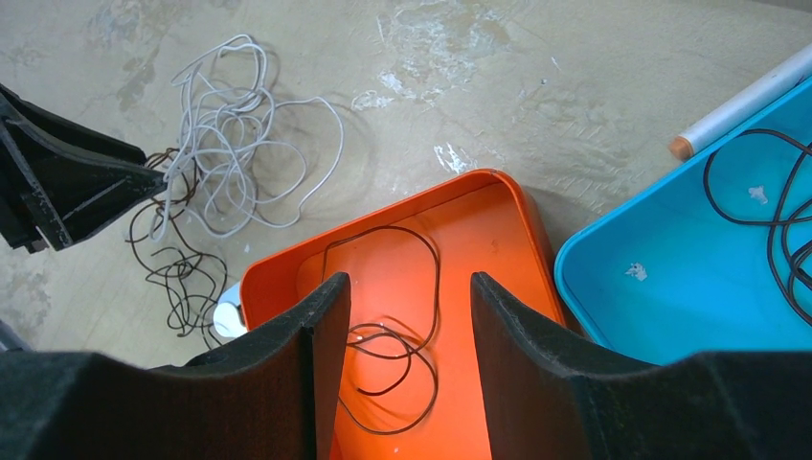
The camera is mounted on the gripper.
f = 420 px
<question>For the orange tray near (475,215), the stationary target, which direction must the blue tray near (669,291) be moved horizontally in the image?</question>
<answer>left</answer>
<question>Is the orange tray near (475,215) down or up from the blue tray near (669,291) as it appears in the image?</question>
<answer>up</answer>
